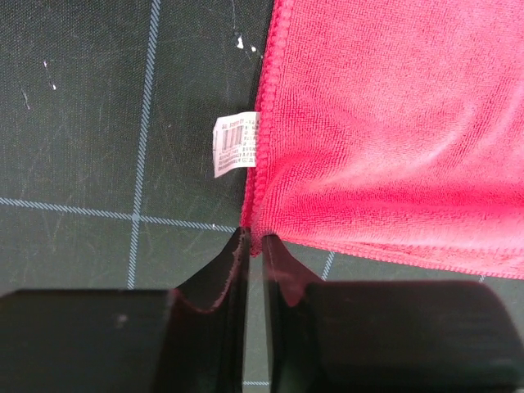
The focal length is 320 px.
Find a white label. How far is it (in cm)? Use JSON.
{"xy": [235, 131], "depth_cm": 14.3}
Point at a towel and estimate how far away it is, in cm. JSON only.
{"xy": [390, 104], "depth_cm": 14.5}
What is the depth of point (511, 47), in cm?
14.1
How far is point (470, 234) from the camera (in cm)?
16.6
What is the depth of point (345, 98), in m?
0.141
